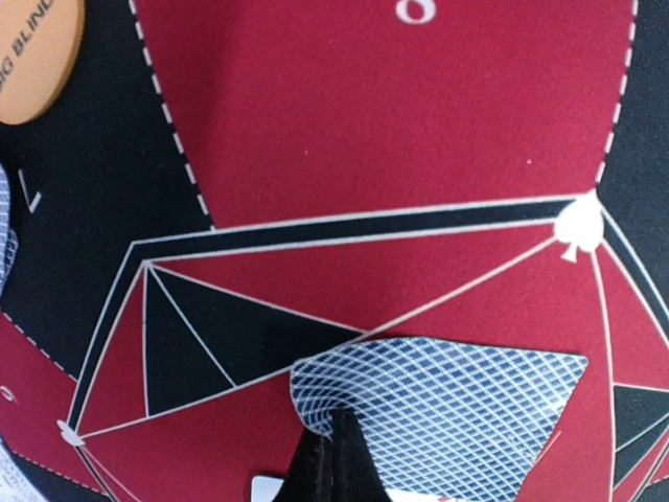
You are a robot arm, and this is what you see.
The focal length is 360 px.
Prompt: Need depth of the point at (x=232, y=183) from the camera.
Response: Estimated at 7.5 centimeters.

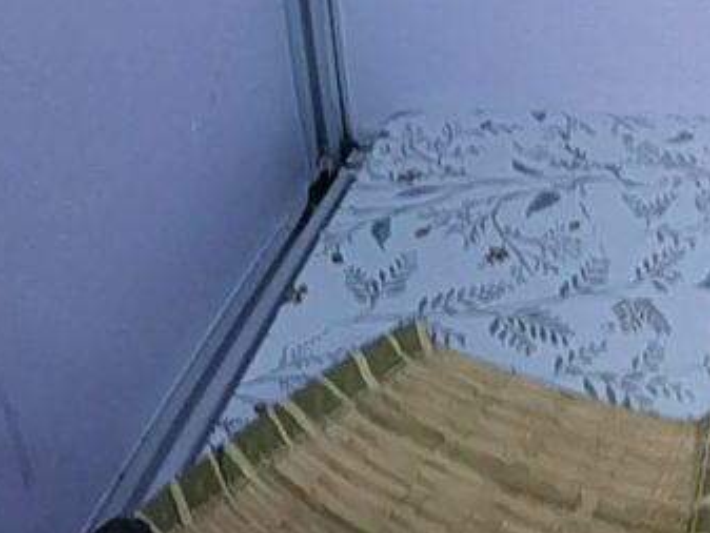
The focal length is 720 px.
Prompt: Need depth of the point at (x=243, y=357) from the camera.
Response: Estimated at 34.6 centimeters.

